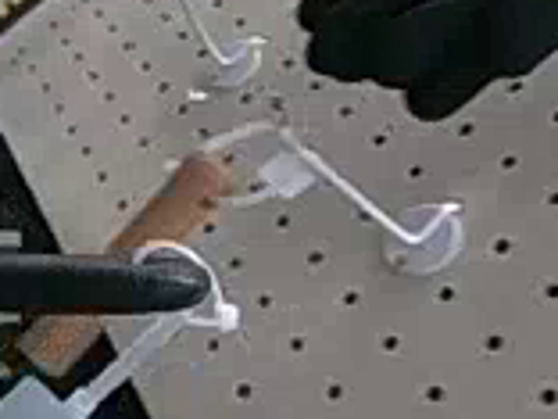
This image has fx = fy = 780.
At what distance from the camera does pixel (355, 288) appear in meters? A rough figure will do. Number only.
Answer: 0.32
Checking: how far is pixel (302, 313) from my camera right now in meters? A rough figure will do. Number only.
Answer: 0.33
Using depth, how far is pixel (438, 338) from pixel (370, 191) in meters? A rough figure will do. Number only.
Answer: 0.08
